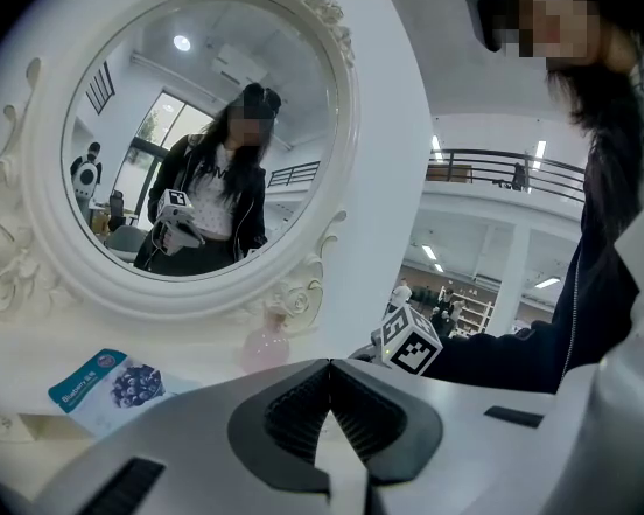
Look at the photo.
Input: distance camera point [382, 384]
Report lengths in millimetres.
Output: 61 millimetres
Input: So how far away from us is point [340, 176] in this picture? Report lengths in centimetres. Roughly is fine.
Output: 37 centimetres
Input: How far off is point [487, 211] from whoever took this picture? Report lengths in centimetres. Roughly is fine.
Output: 188 centimetres
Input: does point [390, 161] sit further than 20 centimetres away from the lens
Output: yes
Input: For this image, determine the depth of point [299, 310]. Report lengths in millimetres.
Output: 360 millimetres
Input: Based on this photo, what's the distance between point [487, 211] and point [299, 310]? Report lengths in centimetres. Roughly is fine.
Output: 292 centimetres
